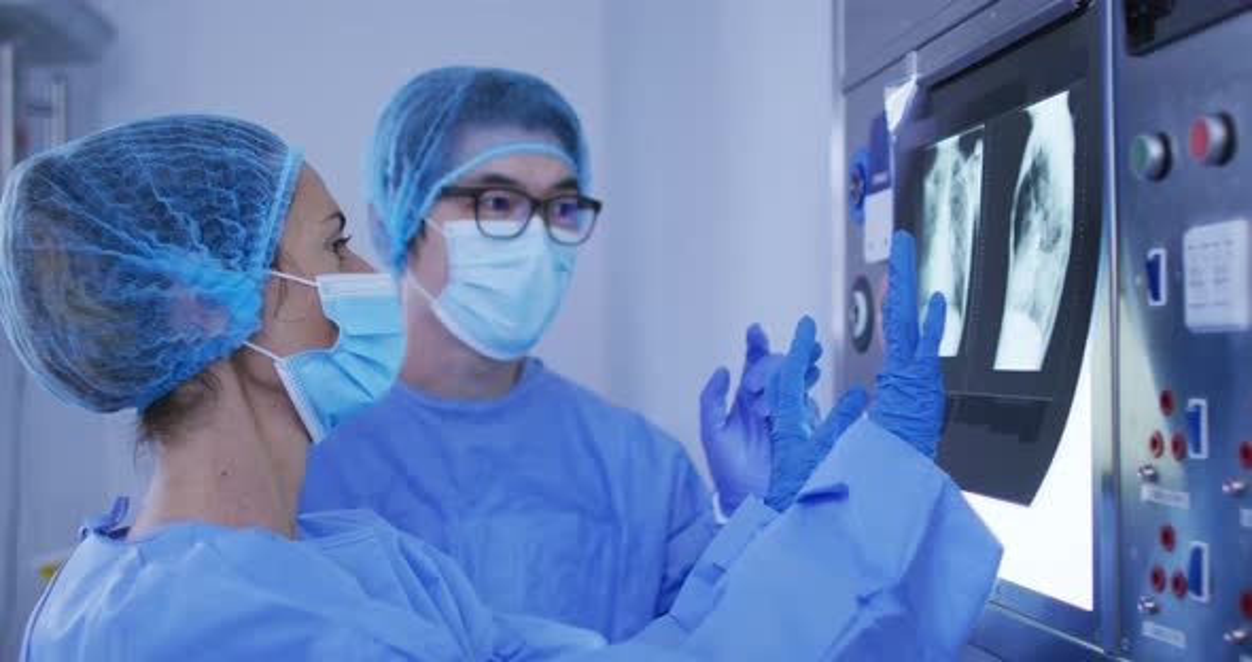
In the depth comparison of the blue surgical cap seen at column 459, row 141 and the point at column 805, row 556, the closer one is the point at column 805, row 556.
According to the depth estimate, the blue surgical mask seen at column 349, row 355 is 1.21 metres from the camera.
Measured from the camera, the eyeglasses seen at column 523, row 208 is 1.55 metres away.
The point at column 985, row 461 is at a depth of 1.24 metres.
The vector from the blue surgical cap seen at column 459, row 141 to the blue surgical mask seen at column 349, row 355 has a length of 0.40 metres.
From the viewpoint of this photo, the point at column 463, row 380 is 1.58 metres away.
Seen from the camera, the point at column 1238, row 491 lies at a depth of 0.99 metres.
